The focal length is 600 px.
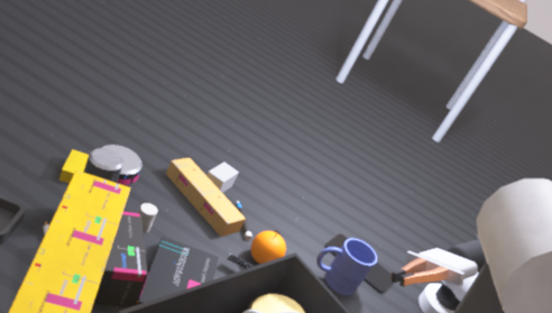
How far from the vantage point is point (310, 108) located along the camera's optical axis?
1.753 meters

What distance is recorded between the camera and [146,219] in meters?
1.024

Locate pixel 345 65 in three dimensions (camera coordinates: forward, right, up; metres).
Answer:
(1.997, 0.230, 0.302)

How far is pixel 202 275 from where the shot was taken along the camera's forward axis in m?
0.988

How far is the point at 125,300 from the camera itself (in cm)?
88.8

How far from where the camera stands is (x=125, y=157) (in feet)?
3.725

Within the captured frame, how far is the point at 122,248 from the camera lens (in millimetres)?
889

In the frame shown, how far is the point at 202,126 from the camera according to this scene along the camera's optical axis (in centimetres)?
141.6

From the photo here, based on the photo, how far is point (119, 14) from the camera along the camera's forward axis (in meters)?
1.718

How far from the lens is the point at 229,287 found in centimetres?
80.7
